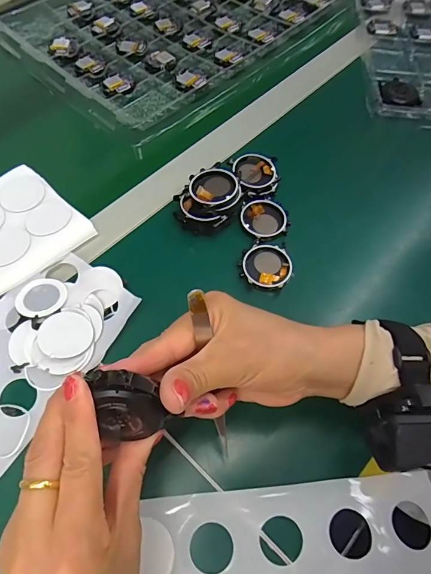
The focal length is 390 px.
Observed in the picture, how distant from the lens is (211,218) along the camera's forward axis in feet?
1.162

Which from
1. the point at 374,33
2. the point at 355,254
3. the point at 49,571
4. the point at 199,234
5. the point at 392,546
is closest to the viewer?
the point at 49,571

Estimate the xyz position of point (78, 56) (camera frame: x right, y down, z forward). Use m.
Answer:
(-0.180, -0.302, 0.506)

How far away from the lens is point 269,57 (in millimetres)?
525

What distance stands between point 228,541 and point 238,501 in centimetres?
2.5

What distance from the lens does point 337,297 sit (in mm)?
759

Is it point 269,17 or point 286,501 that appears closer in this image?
point 286,501

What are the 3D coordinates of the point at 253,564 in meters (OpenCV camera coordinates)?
(0.025, 0.181, 0.252)

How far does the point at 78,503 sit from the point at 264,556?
15.4cm

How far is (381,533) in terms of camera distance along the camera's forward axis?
0.853 feet

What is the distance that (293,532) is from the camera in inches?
10.19

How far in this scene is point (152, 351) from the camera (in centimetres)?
20.7

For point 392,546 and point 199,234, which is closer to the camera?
point 392,546

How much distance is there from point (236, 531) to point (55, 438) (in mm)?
152

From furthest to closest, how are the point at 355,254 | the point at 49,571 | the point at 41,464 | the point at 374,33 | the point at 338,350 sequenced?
the point at 355,254
the point at 374,33
the point at 338,350
the point at 41,464
the point at 49,571

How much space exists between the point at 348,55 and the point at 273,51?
0.328 feet

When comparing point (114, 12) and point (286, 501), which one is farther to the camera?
point (114, 12)

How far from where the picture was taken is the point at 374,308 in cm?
70.9

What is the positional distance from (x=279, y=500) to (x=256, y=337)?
13.1 cm

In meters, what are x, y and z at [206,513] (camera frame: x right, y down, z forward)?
(-0.006, 0.154, 0.263)

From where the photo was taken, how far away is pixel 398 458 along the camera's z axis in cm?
21.3

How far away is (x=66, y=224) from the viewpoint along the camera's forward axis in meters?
0.368

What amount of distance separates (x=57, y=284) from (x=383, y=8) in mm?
600
